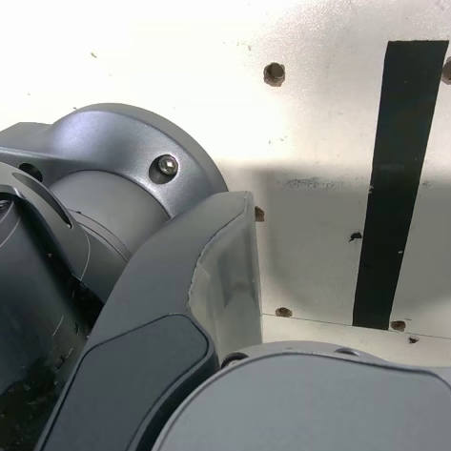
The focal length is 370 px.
How wide is the straight black tape strip, for grasping purposes (centimetres)? Roughly is fine.
Answer: roughly 2 cm
what depth is the straight black tape strip at
[centimetres] Roughly is fine.
Answer: roughly 16 cm
